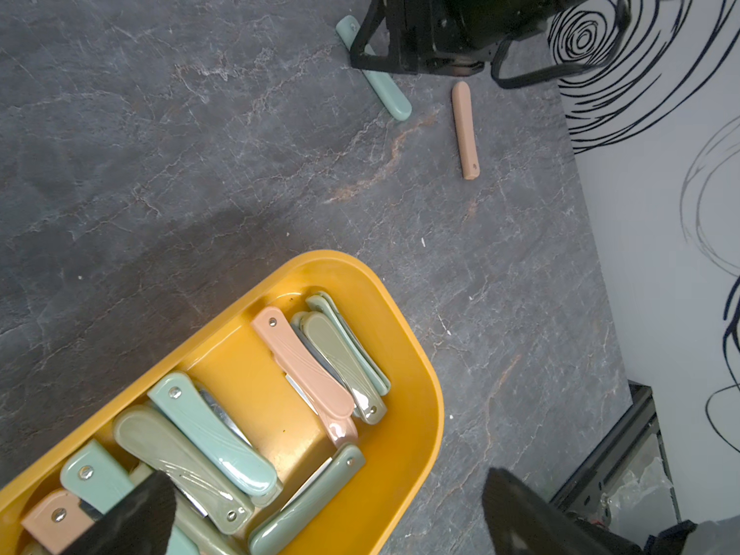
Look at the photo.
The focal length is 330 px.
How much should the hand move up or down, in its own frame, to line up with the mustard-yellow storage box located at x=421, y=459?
10.9 centimeters down

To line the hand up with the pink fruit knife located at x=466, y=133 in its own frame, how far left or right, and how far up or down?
15.2 centimeters to the right; 7.6 centimeters up

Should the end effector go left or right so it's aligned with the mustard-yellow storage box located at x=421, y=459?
Right

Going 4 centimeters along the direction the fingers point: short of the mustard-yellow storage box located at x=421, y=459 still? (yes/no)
Yes

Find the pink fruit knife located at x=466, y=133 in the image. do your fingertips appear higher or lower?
Lower

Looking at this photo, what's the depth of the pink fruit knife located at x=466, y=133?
Around 35.6 centimeters

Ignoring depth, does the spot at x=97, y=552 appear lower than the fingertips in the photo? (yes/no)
Yes

